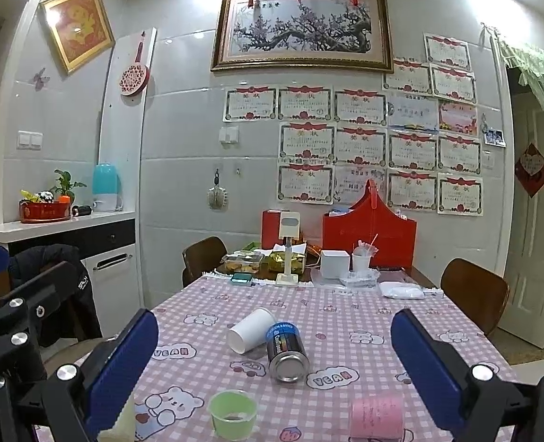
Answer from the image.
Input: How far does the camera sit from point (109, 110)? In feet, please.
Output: 5.1 feet
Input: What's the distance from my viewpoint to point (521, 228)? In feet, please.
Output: 5.5 feet
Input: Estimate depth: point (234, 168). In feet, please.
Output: 4.8 feet
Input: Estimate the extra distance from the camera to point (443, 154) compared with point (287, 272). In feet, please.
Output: 1.0 feet
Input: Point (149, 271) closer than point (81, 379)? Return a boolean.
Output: False
